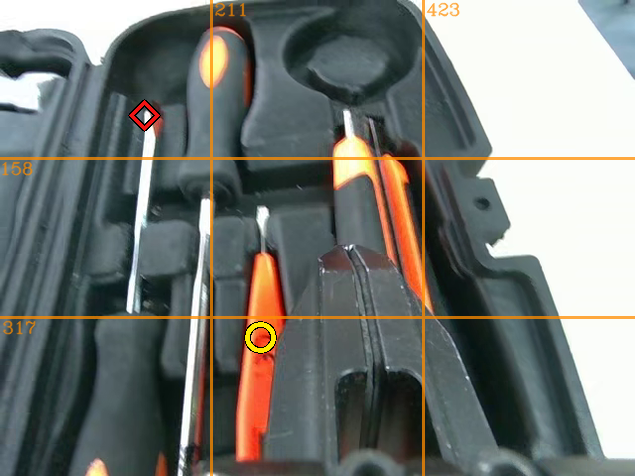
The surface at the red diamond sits 6.5 inches from the camera.
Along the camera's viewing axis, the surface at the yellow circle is 4.4 inches out.
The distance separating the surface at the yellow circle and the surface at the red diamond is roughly 4.4 inches.
